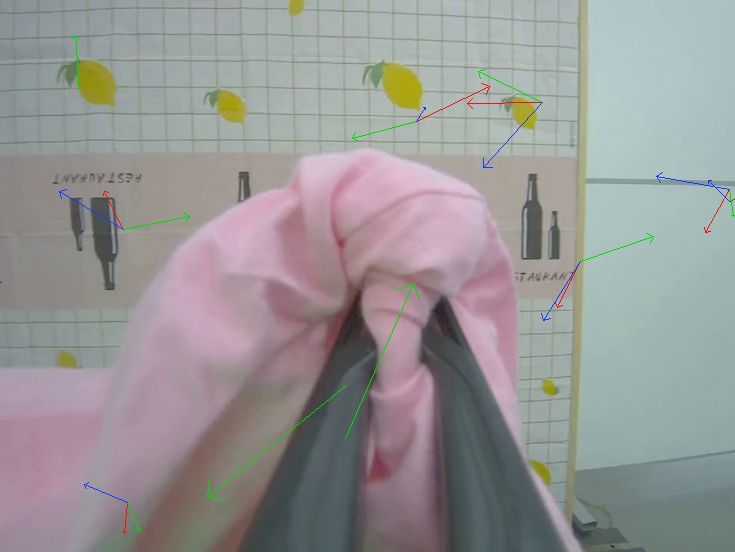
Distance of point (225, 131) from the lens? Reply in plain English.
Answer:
Maybe 74.5 centimetres.
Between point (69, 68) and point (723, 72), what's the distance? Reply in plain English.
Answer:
158.1 centimetres or so.
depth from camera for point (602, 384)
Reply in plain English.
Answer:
That's 101.4 centimetres.
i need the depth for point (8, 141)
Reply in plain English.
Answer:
The depth is 73.1 centimetres.
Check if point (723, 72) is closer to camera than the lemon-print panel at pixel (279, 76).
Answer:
nope
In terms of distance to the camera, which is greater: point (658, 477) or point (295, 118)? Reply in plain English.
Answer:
Probably point (658, 477).
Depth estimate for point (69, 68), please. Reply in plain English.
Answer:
It's roughly 71.8 centimetres from the lens.
